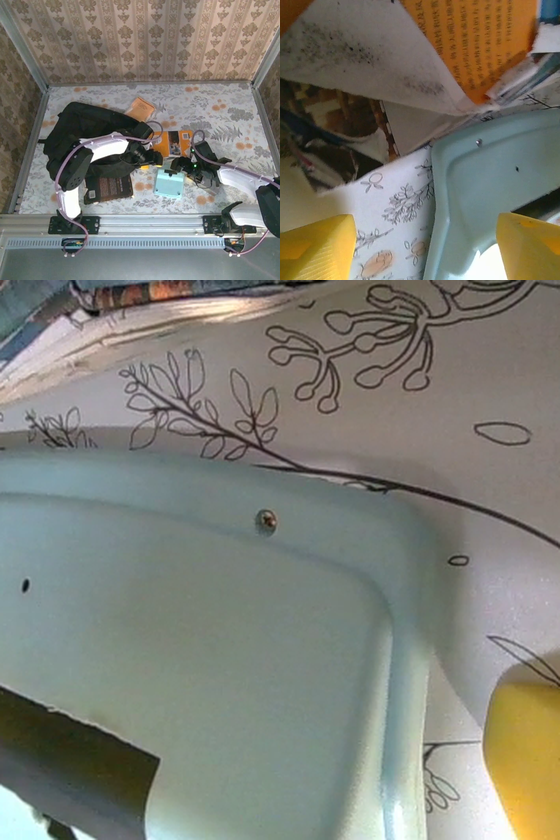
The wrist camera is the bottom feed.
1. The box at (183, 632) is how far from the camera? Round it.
9 centimeters
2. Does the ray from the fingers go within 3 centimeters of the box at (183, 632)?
Yep
